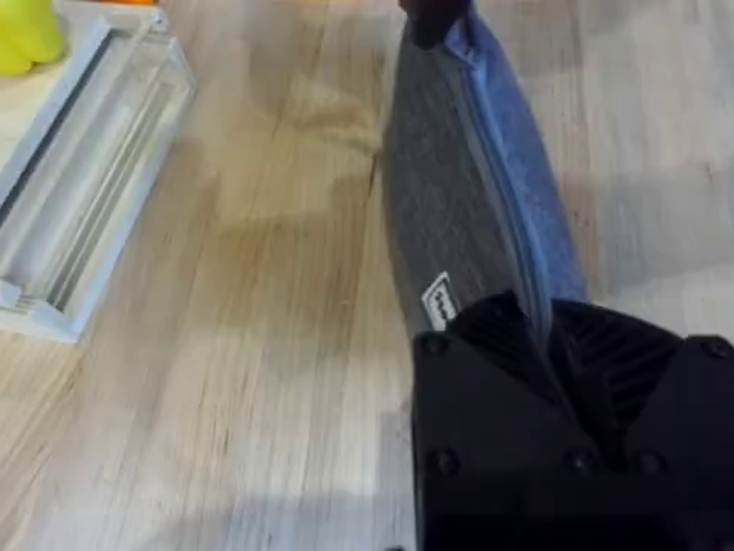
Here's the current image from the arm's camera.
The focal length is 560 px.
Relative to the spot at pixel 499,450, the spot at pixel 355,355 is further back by 185 mm.
